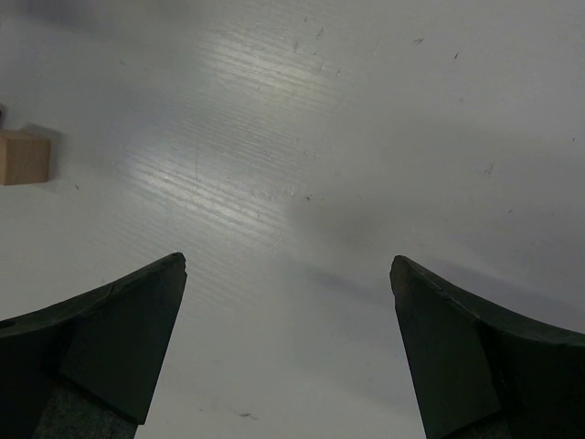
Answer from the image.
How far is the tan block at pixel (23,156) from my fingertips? 20.0 centimeters, roughly.
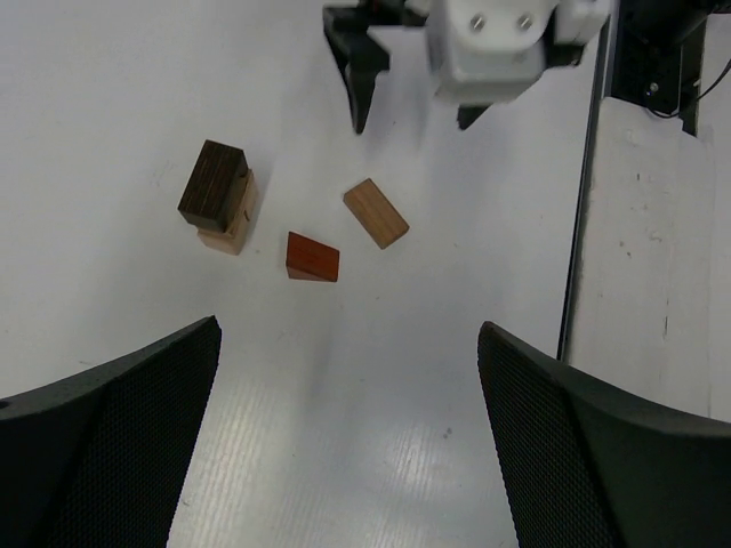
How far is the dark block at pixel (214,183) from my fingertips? 22.3 centimeters, roughly.
